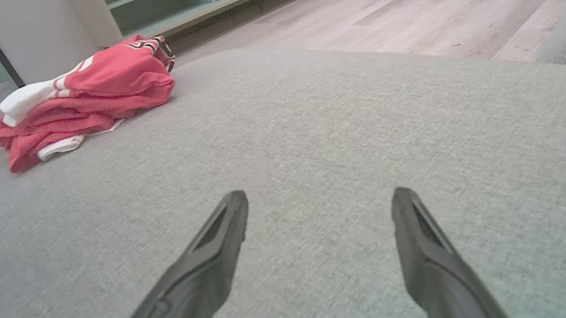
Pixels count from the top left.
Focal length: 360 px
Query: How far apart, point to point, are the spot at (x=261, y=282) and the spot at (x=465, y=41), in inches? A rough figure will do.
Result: Close to 53 inches.
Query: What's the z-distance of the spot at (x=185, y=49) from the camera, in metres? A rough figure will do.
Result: Depth: 2.08 metres.
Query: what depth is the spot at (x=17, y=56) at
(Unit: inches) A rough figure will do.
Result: The camera is 73 inches from the spot at (x=17, y=56).
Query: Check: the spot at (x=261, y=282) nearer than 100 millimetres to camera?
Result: No.
